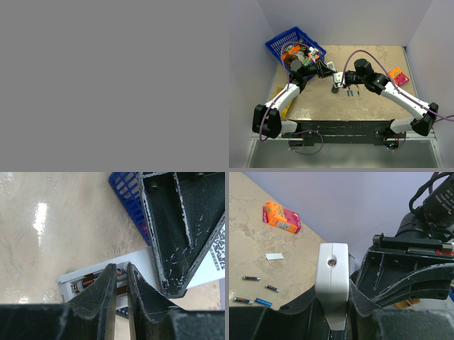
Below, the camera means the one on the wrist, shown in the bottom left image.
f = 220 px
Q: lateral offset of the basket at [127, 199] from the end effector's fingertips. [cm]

right: 1.1

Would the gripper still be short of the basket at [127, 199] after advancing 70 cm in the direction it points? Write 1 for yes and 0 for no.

0

